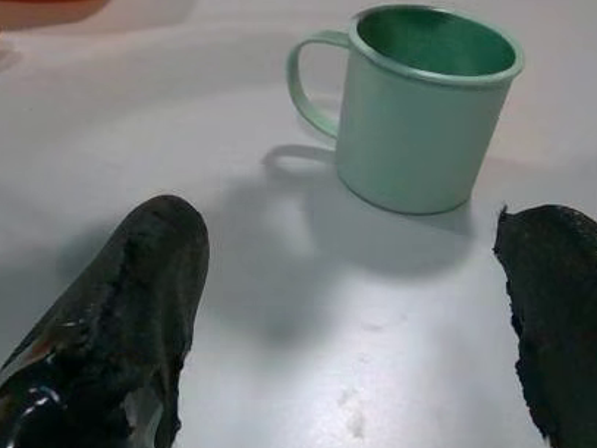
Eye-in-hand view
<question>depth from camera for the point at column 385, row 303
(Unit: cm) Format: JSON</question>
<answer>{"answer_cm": 25.7}</answer>
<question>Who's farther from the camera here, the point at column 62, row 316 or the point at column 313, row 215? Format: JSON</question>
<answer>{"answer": "point at column 313, row 215"}</answer>
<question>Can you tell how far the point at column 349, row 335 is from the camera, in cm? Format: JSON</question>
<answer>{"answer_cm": 24.4}</answer>
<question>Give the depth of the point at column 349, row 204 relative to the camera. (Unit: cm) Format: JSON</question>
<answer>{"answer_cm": 30.0}</answer>
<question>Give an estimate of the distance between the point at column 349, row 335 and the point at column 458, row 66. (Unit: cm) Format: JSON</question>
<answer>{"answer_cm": 15.5}</answer>
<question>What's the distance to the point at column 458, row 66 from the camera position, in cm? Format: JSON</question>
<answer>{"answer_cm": 30.7}</answer>
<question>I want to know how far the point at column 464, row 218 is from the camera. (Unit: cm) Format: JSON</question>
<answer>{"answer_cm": 29.8}</answer>
